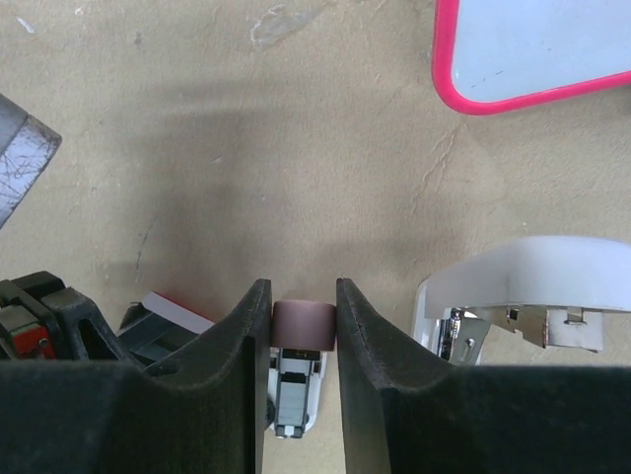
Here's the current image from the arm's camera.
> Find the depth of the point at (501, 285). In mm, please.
103 mm
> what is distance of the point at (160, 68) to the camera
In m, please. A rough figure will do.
0.19 m
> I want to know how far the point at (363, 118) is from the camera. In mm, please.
193 mm
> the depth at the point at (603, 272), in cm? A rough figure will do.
9 cm
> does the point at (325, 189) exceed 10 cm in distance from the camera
Yes
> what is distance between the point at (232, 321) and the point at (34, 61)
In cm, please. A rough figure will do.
18 cm
